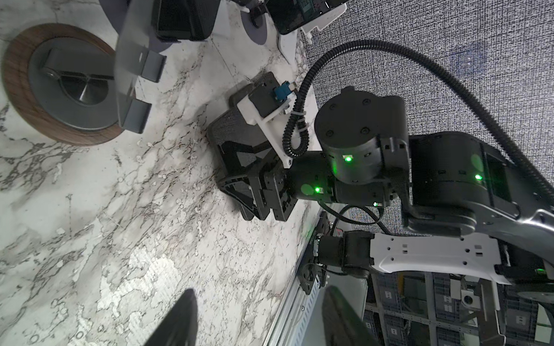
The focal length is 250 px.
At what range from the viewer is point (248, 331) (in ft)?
1.275

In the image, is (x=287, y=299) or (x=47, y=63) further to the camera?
(x=287, y=299)

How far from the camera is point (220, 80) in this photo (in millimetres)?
350

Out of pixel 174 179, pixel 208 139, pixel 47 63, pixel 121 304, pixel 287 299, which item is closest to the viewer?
pixel 47 63

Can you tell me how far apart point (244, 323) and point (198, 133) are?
272mm

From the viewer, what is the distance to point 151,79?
19.0 cm

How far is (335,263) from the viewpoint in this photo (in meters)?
0.569

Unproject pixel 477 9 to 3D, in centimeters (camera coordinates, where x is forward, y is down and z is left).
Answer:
(53.0, -32.1, -41.2)

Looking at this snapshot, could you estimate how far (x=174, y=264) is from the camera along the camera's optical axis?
27.7 centimetres

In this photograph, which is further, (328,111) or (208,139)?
(208,139)

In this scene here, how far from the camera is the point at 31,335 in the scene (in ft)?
0.559

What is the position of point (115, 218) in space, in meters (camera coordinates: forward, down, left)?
(0.222, 0.039, 0.151)

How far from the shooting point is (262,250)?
431 millimetres

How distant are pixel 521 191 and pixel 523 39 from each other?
49.9 centimetres

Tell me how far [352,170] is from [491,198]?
0.118 meters

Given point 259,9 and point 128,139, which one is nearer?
point 128,139

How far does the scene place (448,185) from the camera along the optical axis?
22.2 cm

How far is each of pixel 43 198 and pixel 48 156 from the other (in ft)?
0.099

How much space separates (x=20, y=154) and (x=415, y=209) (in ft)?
1.044

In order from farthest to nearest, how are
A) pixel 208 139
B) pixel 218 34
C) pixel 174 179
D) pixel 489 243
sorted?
pixel 489 243, pixel 218 34, pixel 208 139, pixel 174 179

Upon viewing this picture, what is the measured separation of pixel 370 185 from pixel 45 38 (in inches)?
11.62

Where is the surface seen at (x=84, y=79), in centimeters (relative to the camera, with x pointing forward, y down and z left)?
(18.4, -7.0, 15.4)

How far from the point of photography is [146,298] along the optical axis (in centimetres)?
24.7
